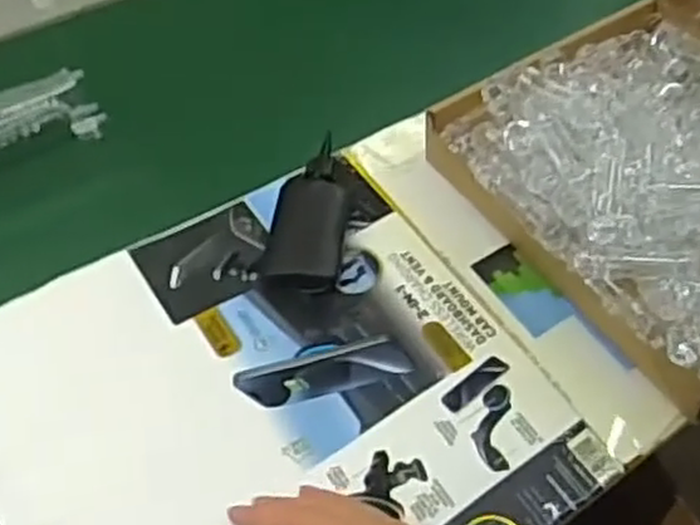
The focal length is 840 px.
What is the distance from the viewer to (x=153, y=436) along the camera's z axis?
1.840 feet

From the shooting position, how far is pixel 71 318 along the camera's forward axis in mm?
612

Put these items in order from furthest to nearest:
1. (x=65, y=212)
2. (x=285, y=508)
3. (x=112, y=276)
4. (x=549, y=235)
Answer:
(x=65, y=212) → (x=112, y=276) → (x=549, y=235) → (x=285, y=508)

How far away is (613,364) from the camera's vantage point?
1.875 feet

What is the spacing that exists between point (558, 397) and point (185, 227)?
30.6 cm

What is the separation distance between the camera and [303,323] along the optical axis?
60.6cm

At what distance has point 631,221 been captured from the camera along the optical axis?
1.831 ft

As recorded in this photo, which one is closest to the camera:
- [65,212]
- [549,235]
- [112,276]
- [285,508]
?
[285,508]

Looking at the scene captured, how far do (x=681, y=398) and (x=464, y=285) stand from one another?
172 millimetres

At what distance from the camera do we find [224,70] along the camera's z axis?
0.939 meters

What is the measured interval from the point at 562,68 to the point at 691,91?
0.389 ft

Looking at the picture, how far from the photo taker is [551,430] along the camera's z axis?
1.796 ft

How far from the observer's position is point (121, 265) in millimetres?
636

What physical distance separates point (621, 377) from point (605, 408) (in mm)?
27

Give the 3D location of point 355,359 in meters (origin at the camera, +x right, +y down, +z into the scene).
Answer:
(0.006, 0.065, 0.586)

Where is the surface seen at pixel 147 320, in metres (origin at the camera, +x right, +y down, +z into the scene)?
(-0.135, 0.038, 0.609)

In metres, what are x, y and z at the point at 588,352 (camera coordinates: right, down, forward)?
(0.169, 0.063, 0.578)

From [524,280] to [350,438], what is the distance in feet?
0.568

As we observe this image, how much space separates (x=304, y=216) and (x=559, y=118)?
211 millimetres

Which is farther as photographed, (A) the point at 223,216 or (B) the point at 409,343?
(A) the point at 223,216

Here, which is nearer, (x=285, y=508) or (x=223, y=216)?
(x=285, y=508)

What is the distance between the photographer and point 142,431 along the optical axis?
56.3cm

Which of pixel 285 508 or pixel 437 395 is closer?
pixel 285 508
